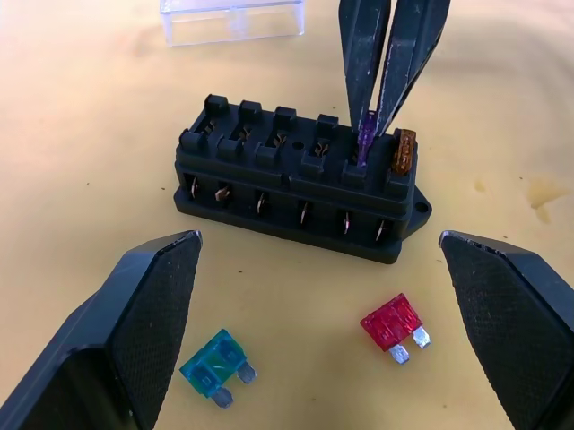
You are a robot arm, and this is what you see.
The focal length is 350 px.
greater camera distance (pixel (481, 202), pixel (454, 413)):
pixel (481, 202)
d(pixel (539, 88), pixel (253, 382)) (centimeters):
22.5
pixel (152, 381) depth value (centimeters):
7.0
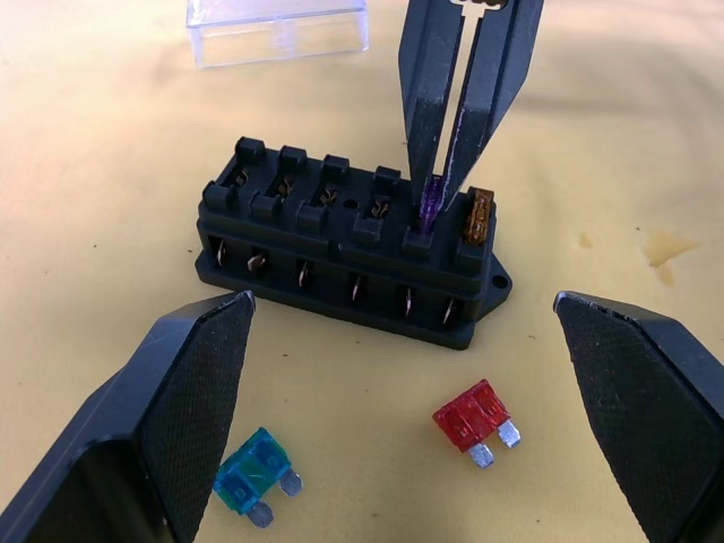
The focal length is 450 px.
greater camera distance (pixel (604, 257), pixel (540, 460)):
pixel (604, 257)
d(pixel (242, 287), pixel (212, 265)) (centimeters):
1.3
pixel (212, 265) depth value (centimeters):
15.5
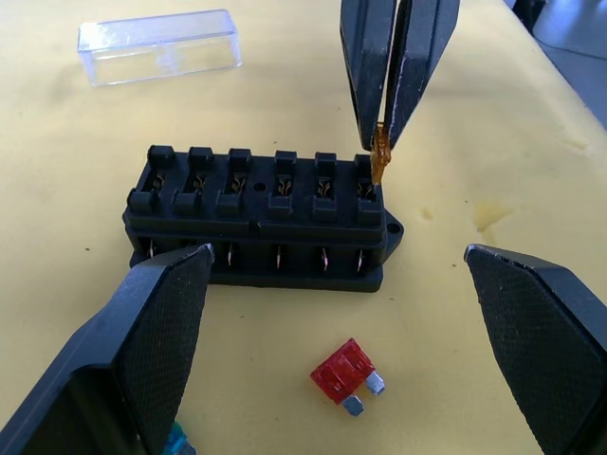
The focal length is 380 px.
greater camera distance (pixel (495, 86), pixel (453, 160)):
pixel (495, 86)
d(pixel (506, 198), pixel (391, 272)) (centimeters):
7.4
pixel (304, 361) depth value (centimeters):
13.1
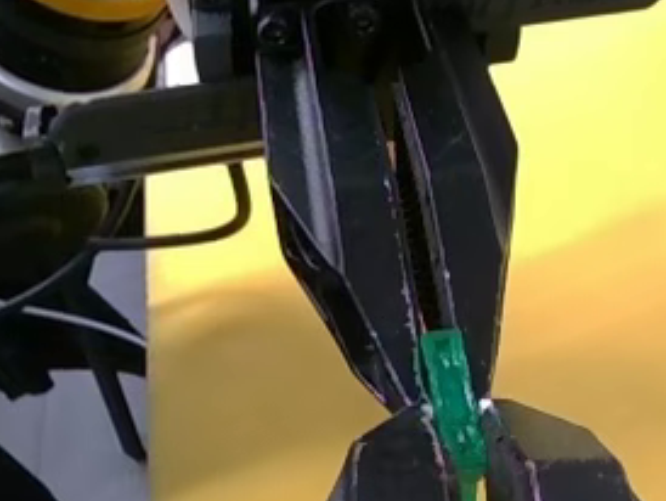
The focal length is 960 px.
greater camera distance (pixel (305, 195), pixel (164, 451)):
pixel (164, 451)
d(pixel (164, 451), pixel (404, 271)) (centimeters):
26.4
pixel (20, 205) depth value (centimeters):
30.8
